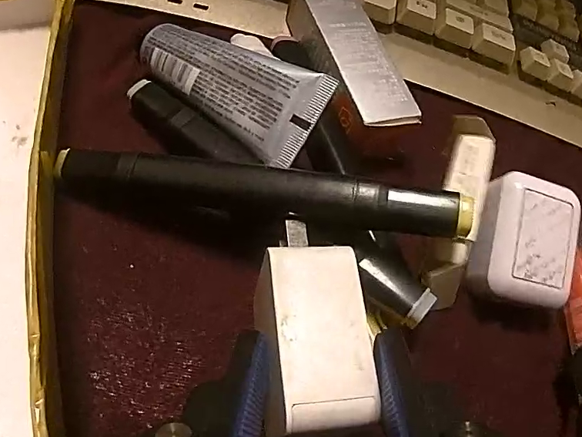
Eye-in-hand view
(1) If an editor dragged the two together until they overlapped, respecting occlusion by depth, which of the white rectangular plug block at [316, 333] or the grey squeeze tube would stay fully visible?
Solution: The white rectangular plug block.
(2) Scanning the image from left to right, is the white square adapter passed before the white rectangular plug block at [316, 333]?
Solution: No.
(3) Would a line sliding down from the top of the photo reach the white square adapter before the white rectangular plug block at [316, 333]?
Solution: Yes.
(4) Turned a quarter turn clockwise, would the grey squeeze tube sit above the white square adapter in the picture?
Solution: Yes.
